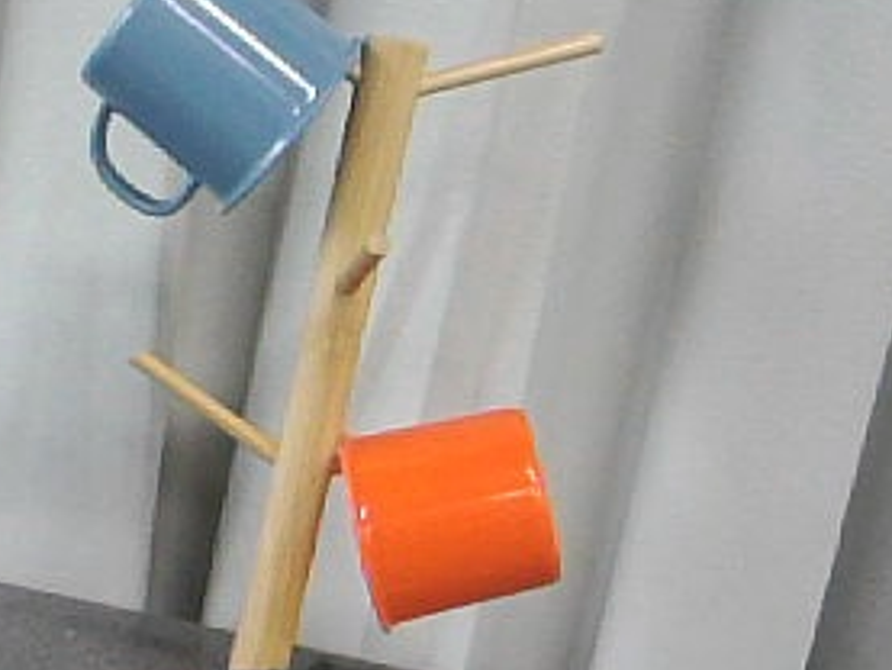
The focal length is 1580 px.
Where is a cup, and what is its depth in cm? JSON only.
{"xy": [214, 62], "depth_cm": 49.3}
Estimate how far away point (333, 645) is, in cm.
74.2
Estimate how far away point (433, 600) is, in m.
0.559
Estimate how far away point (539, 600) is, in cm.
74.5
